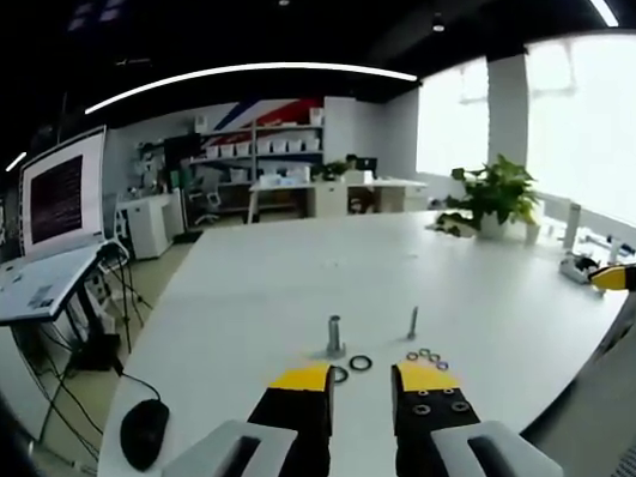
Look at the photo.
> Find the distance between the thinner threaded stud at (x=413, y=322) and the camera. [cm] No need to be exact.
about 38 cm
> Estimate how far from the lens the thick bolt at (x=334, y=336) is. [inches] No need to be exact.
about 14 in
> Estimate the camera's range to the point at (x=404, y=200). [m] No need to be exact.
about 3.26 m
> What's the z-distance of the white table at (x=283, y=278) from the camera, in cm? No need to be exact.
about 63 cm
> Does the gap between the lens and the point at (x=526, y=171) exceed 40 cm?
yes
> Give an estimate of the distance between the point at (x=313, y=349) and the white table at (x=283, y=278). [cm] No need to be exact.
about 27 cm
